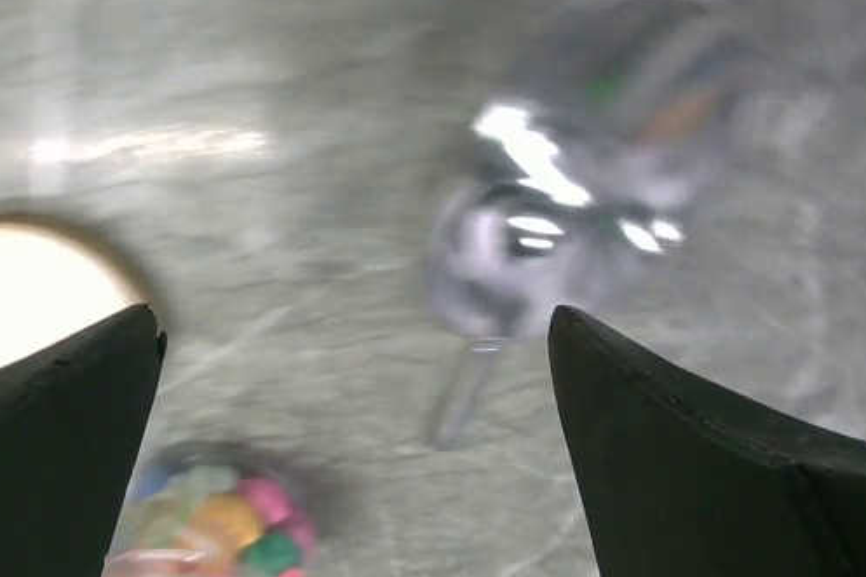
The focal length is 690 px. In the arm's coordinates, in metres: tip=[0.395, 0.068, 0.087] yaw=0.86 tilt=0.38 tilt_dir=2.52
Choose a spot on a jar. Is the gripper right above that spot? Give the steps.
Jar: pixel (206, 574)
Spot straight below the gripper: (369, 182)
Offset right in the image ~ -0.058 m
Offset up in the image ~ -0.134 m
Image right, in the arm's axes = (cos(yaw), sin(yaw)) = (cos(0.86), sin(0.86)) = (0.652, 0.758)
Image up, in the arm's axes = (-sin(yaw), cos(yaw)) = (-0.758, 0.652)
Move = offset right * image right + offset up * image up = -0.058 * (0.652, 0.758) + (-0.134) * (-0.758, 0.652) = (0.064, -0.131) m
Target = tip + move = (0.395, 0.068) + (0.064, -0.131) = (0.459, -0.063) m
Distance to move = sqrt(0.064**2 + (-0.131)**2) = 0.146 m
Lined up (within 0.02 m)? 0.146 >= 0.02, so no
